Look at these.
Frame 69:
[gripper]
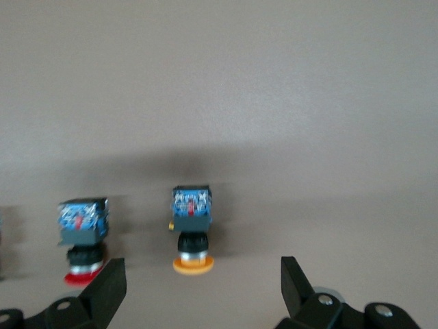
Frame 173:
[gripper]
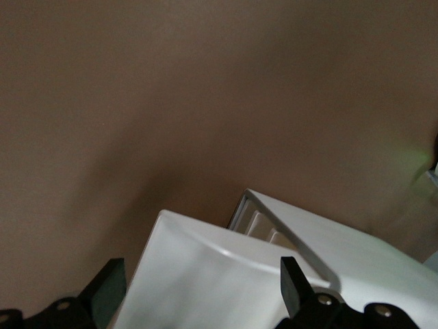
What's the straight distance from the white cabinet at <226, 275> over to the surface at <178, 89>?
29.7 centimetres
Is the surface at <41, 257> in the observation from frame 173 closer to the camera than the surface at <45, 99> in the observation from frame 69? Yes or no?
No
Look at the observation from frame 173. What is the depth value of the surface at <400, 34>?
49.8 centimetres
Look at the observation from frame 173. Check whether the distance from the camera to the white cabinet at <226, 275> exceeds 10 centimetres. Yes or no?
Yes
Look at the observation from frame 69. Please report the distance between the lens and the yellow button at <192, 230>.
24.8 centimetres
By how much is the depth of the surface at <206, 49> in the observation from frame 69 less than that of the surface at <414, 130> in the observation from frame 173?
30.3 centimetres
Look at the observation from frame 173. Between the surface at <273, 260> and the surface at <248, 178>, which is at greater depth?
The surface at <248, 178>
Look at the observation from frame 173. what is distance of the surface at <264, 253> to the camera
25.3 centimetres
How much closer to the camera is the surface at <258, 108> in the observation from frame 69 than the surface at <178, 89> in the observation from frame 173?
17.2 centimetres
